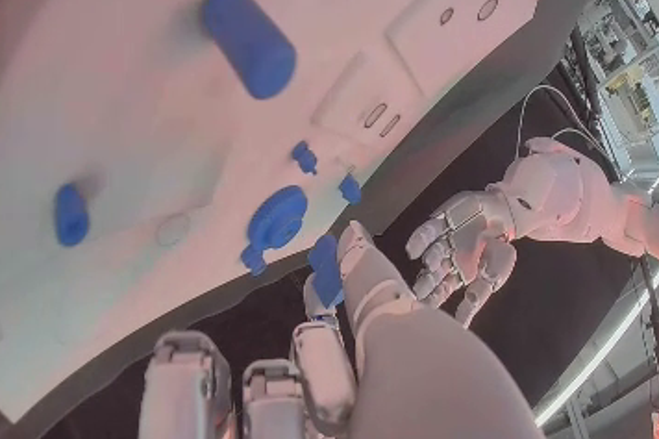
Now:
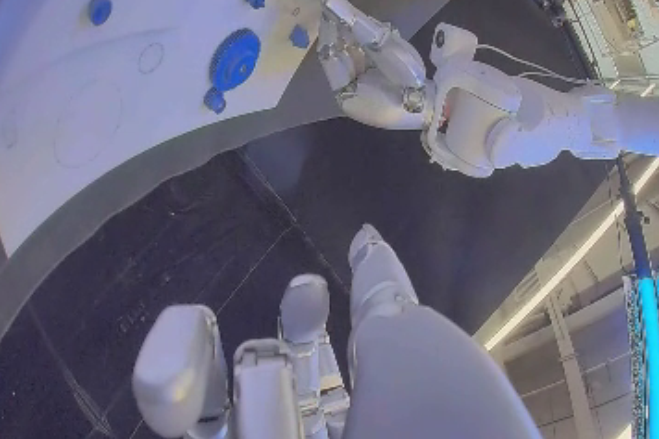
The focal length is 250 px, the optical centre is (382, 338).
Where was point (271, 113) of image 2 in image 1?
[309, 251]
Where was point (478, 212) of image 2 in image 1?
[504, 329]
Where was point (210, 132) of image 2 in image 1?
[243, 282]
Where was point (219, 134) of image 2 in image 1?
[254, 281]
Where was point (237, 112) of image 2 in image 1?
[274, 260]
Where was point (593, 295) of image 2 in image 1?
[613, 393]
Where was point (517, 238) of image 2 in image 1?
[541, 353]
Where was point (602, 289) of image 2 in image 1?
[622, 387]
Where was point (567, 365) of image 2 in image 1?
out of view
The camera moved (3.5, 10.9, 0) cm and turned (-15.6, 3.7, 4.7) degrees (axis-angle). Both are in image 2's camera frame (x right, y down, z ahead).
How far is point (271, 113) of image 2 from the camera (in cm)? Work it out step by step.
Match in image 1: (309, 251)
Lens distortion: too large to triangulate
Depth by eye ≈ 34.6 cm
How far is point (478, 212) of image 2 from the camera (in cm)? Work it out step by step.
Match in image 1: (504, 329)
Lens distortion: too large to triangulate
Depth by eye ≈ 111.6 cm
